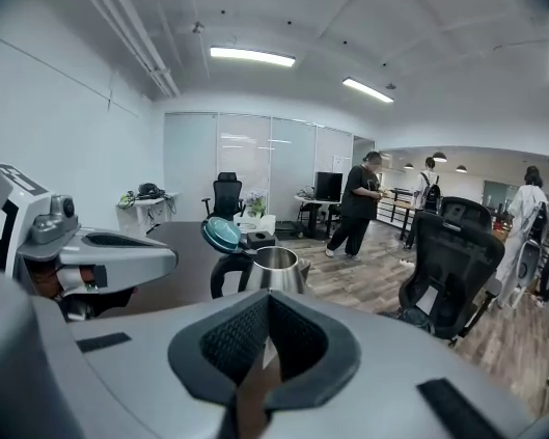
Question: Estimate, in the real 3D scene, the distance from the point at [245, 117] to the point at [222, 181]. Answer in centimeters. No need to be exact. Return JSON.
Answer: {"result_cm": 143}

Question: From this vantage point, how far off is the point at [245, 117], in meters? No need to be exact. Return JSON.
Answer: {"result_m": 2.79}

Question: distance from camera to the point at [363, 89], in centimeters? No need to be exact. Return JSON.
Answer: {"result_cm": 206}

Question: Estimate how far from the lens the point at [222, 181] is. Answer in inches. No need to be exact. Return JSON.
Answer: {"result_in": 103}

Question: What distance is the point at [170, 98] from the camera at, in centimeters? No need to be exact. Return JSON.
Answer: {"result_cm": 225}

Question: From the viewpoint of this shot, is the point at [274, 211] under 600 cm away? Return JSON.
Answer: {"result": true}

